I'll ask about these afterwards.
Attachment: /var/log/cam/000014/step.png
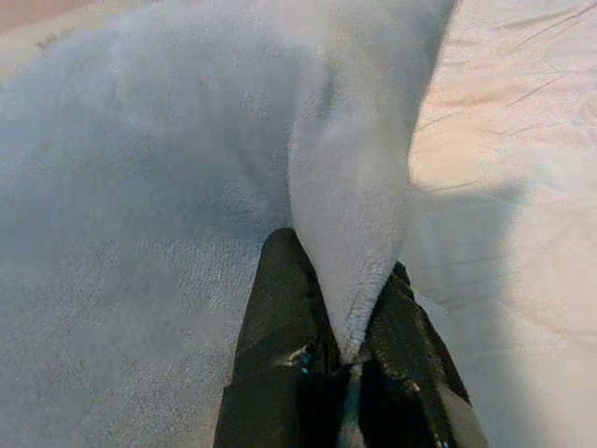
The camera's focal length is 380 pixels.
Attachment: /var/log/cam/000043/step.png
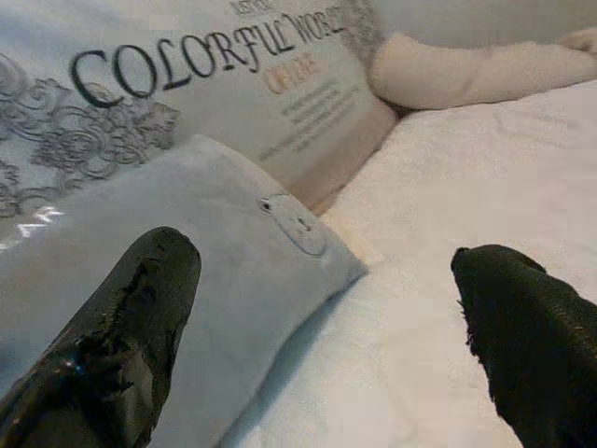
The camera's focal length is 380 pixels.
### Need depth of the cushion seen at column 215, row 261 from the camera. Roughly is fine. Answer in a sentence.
I'd say 289 millimetres.

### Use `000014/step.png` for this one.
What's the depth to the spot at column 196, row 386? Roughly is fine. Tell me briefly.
About 81 millimetres.

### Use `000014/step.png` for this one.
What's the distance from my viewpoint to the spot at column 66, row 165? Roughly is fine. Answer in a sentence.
It's roughly 109 millimetres from the lens.

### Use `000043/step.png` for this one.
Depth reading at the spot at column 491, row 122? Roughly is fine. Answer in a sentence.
It's 772 millimetres away.

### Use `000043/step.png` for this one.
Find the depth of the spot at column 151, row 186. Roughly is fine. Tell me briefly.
Roughly 306 millimetres.

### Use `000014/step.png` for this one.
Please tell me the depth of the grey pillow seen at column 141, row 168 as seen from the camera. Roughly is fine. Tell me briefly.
About 106 millimetres.

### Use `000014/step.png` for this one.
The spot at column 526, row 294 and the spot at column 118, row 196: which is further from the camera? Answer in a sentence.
The spot at column 526, row 294 is the farther one.

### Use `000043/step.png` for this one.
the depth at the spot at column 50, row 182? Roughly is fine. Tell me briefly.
Depth: 325 millimetres.

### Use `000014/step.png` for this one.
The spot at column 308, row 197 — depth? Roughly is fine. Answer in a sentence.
The depth is 80 millimetres.

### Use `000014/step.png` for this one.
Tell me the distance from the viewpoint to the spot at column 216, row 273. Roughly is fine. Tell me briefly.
Looks like 96 millimetres.

